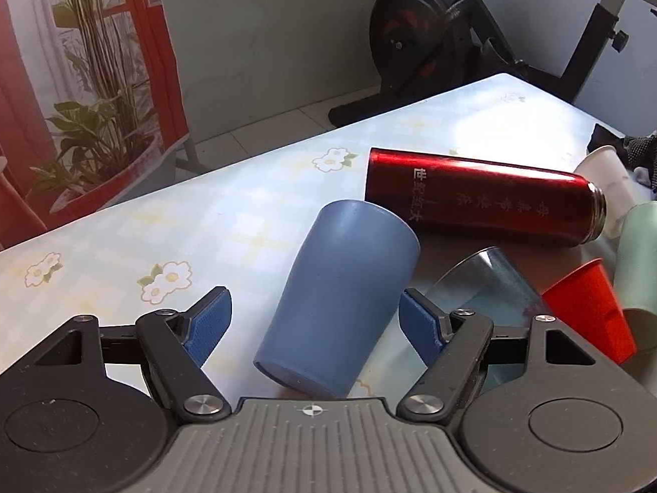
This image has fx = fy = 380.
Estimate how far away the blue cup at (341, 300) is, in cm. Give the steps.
Physical span ≈ 6.1 cm
Endpoints: (289, 276), (389, 322)
Span in pixels = √((389 - 289)² + (322 - 276)²) = 110 px
Depth = focal length × physical span / span in pixels = 380 × 6.1 / 110 = 21.1 cm
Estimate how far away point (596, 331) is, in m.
0.159
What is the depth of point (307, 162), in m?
0.376
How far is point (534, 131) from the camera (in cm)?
40.6
